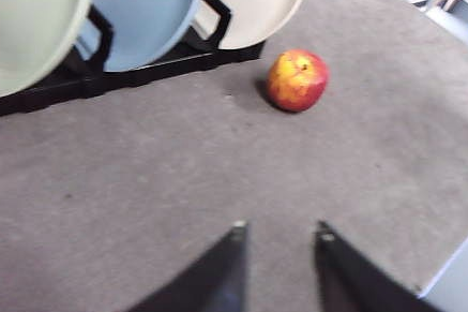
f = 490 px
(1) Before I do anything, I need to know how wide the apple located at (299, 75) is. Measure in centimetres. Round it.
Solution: roughly 7 cm
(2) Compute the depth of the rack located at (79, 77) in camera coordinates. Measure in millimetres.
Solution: roughly 477 mm
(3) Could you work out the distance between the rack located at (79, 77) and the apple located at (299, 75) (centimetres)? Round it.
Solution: roughly 23 cm
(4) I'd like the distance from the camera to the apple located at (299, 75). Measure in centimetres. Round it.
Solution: roughly 56 cm
